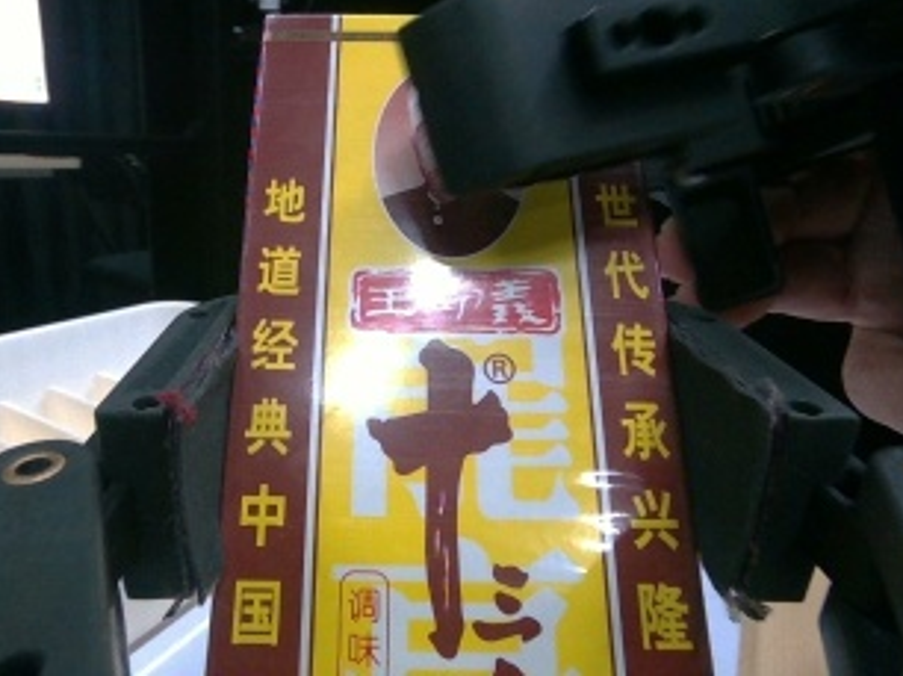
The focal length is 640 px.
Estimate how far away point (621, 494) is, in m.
0.084
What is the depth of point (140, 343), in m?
0.380
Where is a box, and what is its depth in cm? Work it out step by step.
Position in the image: (458, 526)
Edge pixels: (243, 345), (665, 345)
Apparent size = 665 - 243 = 422 px
Physical size: about 6.0 cm
Depth = focal length * physical size / apparent size = 640 * 6.0 / 422 = 9.1 cm
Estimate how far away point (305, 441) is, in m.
0.087
